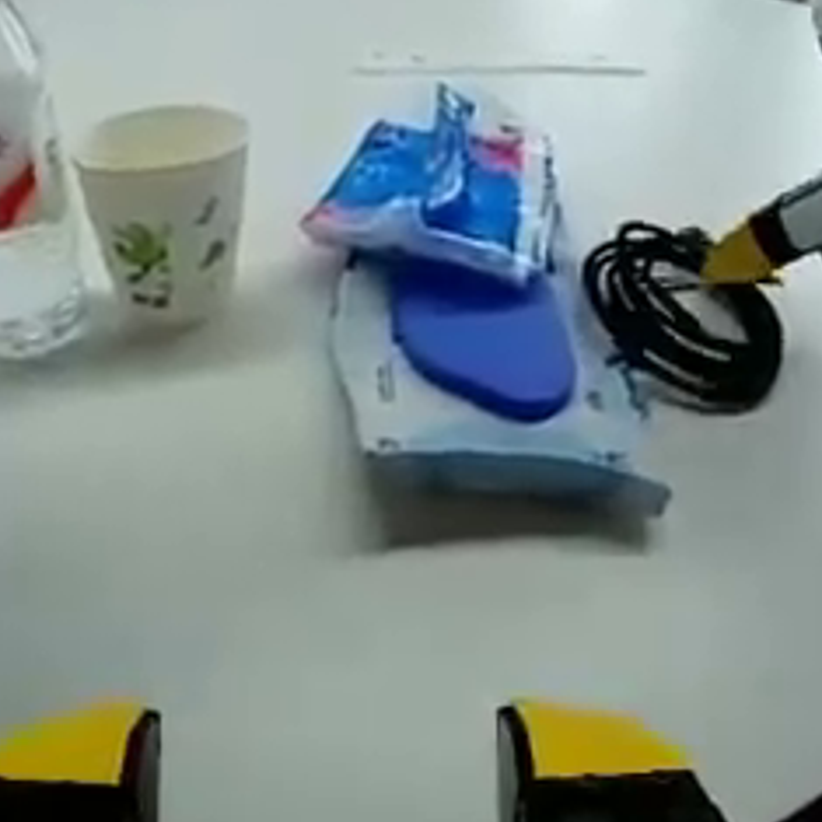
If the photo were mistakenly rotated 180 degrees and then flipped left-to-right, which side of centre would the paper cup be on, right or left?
left
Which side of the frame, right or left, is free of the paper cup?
right
